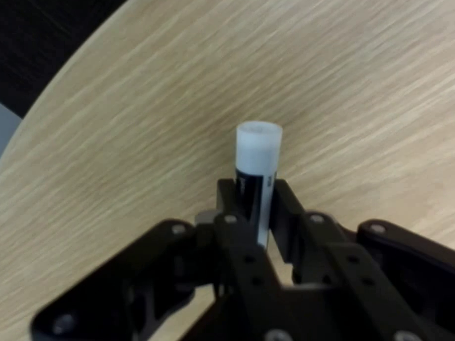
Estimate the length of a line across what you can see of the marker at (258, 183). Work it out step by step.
Physical size ≈ 1.6 cm
Opposite edges: (235, 181), (273, 185)
Apparent size = √((273 − 235)² + (185 − 181)²) = 38 px
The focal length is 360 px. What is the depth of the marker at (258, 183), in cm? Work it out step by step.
Distance = focal length × physical size ÷ apparent size = 360 × 1.6 ÷ 38 = 15.2 cm
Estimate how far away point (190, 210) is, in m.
0.212
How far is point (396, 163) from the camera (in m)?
0.194
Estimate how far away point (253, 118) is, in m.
0.185
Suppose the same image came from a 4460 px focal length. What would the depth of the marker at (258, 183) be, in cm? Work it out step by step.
Distance = focal length × physical size ÷ apparent size = 4460 × 1.6 ÷ 38 = 187.8 cm
